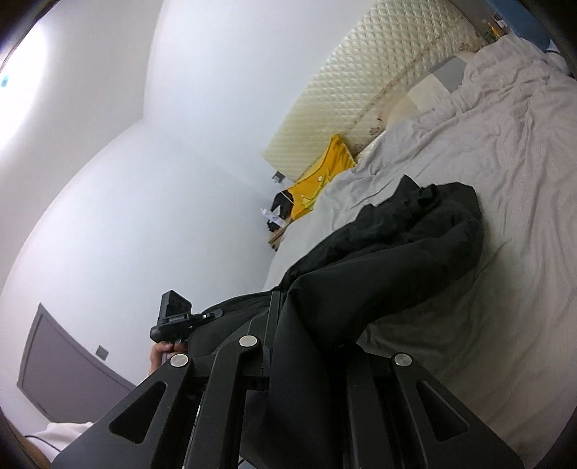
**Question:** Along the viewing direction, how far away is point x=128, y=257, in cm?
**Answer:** 135.1 cm

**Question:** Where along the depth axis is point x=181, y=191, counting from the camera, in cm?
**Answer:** 177.8 cm

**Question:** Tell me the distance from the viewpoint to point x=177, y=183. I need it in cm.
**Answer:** 178.5 cm

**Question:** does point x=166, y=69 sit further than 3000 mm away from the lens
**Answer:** No

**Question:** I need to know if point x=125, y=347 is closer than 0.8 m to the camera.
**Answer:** No

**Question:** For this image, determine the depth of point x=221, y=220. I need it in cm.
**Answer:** 187.9 cm

